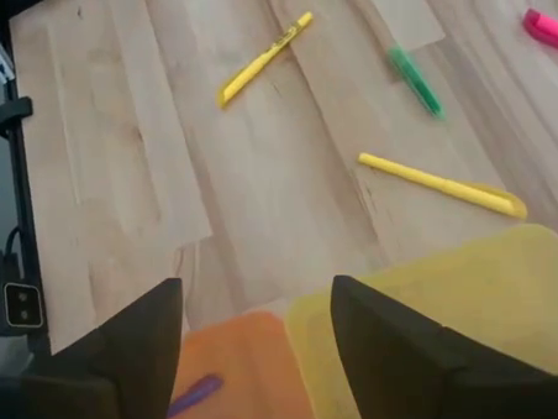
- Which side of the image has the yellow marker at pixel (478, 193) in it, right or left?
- right
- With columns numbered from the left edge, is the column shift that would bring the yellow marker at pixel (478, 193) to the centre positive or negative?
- negative
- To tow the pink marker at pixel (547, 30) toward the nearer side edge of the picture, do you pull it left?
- no
